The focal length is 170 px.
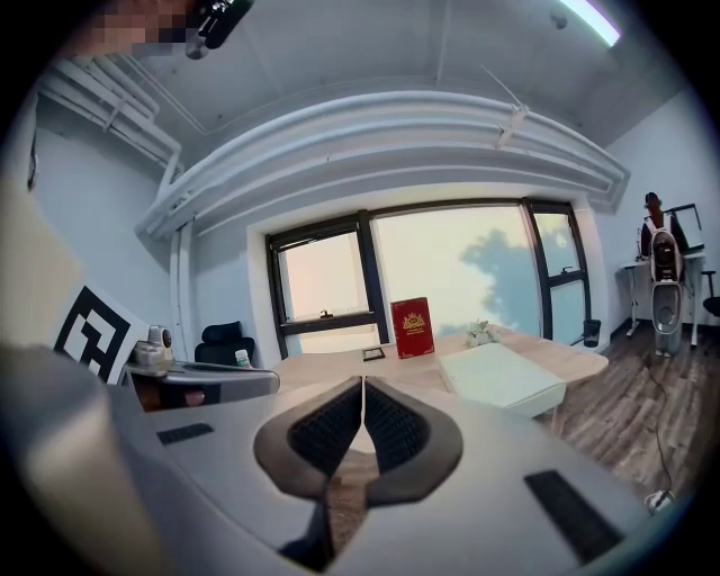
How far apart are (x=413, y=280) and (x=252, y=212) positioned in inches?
57.40

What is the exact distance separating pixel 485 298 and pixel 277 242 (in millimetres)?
1930

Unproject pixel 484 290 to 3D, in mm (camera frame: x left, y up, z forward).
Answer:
(-1075, -5, 1311)

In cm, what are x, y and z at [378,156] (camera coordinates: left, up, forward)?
(-11.7, 96.0, 103.5)

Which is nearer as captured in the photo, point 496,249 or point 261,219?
point 261,219

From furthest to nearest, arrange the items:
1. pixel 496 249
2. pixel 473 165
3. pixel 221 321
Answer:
pixel 496 249, pixel 221 321, pixel 473 165

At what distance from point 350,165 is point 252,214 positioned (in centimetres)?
86.8

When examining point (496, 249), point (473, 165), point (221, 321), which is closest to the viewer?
point (473, 165)

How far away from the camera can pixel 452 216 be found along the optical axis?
1350 mm

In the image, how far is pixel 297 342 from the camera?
4.643 ft

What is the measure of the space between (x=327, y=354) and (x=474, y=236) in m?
1.54

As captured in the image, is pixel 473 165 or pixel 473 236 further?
pixel 473 236

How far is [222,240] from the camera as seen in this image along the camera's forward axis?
3.970 feet

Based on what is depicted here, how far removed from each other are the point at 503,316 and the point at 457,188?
1184mm

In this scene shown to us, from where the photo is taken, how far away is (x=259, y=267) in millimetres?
1280

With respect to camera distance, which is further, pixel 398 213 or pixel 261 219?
pixel 398 213

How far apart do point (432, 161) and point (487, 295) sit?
1.20 m

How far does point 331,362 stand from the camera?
33.77 inches

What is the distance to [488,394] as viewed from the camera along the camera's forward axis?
0.29 m

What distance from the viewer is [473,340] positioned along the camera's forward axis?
68.8 cm

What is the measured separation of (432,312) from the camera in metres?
1.36

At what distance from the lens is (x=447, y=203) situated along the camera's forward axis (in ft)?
4.27

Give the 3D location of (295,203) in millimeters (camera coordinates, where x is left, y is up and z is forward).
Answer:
(504, 657, 1147)
